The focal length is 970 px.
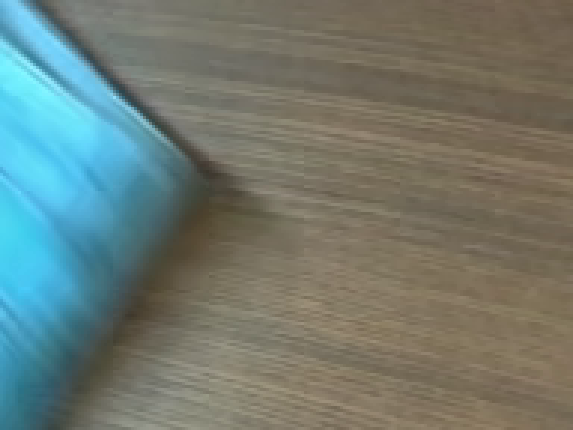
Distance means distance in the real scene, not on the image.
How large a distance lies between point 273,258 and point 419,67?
0.301 ft

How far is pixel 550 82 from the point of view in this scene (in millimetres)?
367

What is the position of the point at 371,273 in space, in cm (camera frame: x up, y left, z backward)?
(-2.1, -3.0, -35.8)

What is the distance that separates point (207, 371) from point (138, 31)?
0.144 m

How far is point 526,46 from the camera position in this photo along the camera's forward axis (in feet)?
1.220

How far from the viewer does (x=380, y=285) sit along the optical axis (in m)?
0.356

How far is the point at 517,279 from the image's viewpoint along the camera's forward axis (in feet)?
1.148

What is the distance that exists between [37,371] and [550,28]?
232 millimetres

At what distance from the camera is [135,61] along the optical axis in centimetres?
39.6

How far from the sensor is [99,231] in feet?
1.214

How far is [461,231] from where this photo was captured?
35.7 cm

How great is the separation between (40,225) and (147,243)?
0.142 feet

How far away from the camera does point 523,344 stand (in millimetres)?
343

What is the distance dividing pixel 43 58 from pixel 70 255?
0.088 meters

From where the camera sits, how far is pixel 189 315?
36.4cm

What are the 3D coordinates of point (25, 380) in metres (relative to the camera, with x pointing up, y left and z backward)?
(-0.063, 0.100, -0.360)

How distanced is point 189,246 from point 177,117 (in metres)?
0.053

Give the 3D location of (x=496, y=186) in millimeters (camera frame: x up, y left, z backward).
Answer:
(10, -75, -360)
